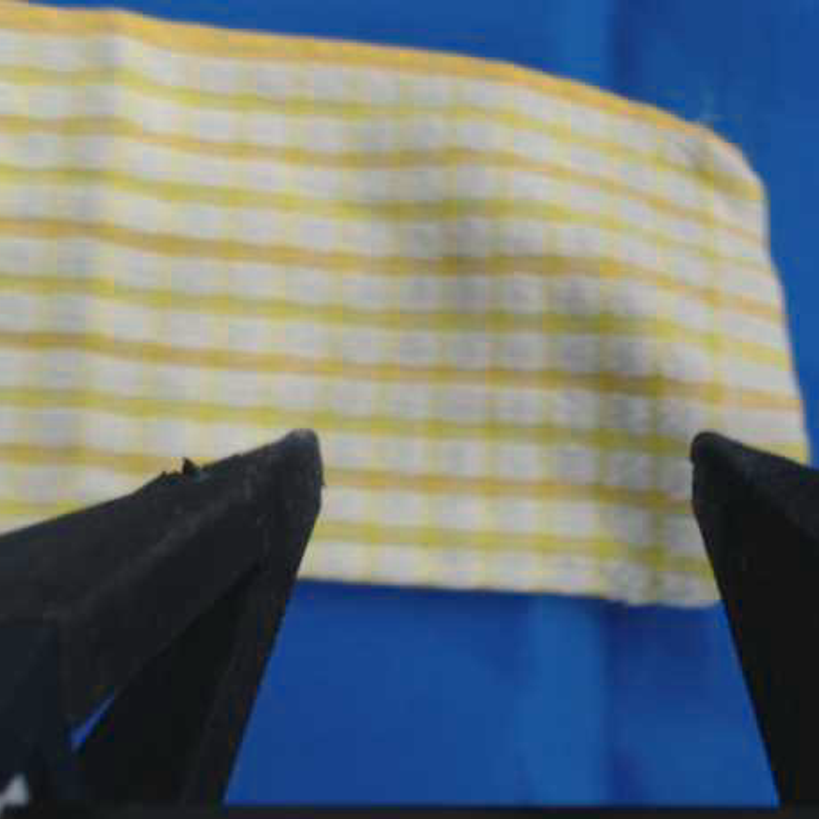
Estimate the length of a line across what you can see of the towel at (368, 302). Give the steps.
Real size ≈ 12.7 cm
Opposite edges: (346, 581), (389, 49)
Size in pixels = sqrt((389 - 346)^2 + (581 - 49)^2) = 534 px
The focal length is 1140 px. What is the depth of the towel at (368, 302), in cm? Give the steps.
Distance = focal length * real size / size in pixels = 1140 * 12.7 / 534 = 27.1 cm
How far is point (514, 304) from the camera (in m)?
0.265
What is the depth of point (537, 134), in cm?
27.3
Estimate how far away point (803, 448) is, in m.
0.277
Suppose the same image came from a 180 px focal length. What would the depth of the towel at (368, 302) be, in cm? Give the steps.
Distance = focal length * real size / size in pixels = 180 * 12.7 / 534 = 4.3 cm
